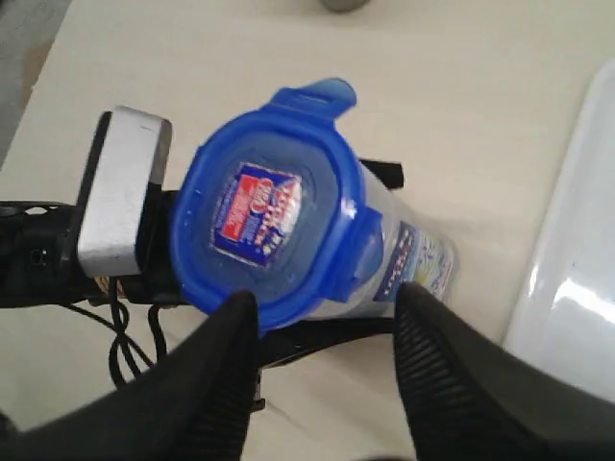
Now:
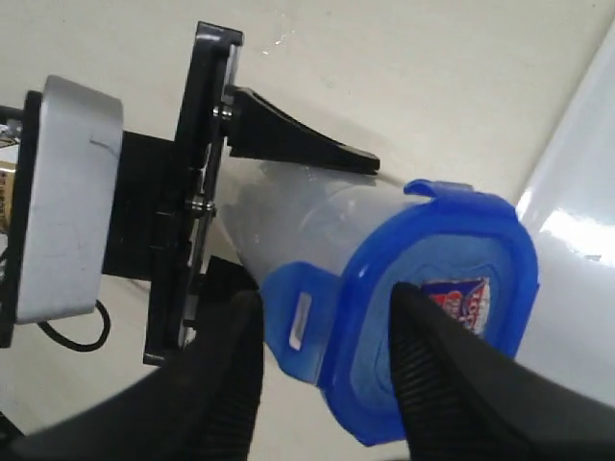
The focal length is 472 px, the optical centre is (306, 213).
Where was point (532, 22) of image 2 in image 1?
[532, 94]
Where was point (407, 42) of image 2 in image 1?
[424, 127]
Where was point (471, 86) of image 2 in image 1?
[485, 155]
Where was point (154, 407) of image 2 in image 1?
on the gripper
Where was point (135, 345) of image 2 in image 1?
hidden
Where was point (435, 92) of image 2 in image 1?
[454, 165]
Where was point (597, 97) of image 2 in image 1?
[605, 147]
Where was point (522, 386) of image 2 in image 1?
on the gripper
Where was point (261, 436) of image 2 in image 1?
out of view
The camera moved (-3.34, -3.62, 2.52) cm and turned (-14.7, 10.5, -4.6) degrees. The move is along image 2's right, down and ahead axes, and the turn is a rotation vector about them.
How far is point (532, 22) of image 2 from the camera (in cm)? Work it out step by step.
In image 1: (532, 94)
Lens distortion: small
With the camera's turn undone = (532, 94) rotated by (14.7, -10.5, 4.6) degrees = (463, -16)
Shift in x = 463 − 532 = -69 px
Pixels from centre = 463 − 306 = 157 px
Depth = (focal length × move right − pixels from centre × move ahead) / shift = (472 × (-3.34) − 157 × 2.52) / (-69) = (-1576.48 − 395.64) / (-69) = -1972.12 / (-69) = 28.6 cm
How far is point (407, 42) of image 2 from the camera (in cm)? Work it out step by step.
In image 1: (424, 127)
Lens distortion: small
With the camera's turn undone = (424, 127) rotated by (14.7, -10.5, 4.6) degrees = (352, 5)
Shift in x = 352 − 407 = -55 px
Pixels from centre = 352 − 306 = 46 px
Depth = (focal length × move right − pixels from centre × move ahead) / shift = (472 × (-3.34) − 46 × 2.52) / (-55) = (-1576.48 − 115.92) / (-55) = -1692.4 / (-55) = 30.8 cm
